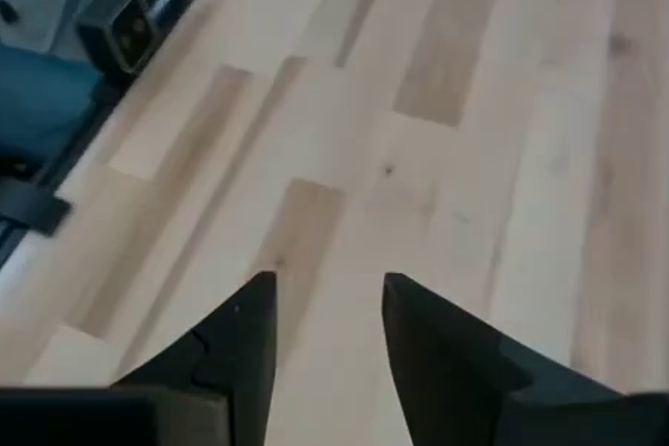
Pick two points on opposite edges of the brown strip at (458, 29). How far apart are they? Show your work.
Real size: about 4.3 cm
Edges: (428, 20), (481, 36)
Apparent size = sqrt((481 - 428)^2 + (36 - 20)^2) = 55 px
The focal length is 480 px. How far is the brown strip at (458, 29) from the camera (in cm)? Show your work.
Depth = focal length * real size / apparent size = 480 * 4.3 / 55 = 37.5 cm
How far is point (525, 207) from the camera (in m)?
0.29
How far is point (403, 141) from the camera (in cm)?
32.2
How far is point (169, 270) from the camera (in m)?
0.28
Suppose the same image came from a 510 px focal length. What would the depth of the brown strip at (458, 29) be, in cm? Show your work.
Depth = focal length * real size / apparent size = 510 * 4.3 / 55 = 39.9 cm
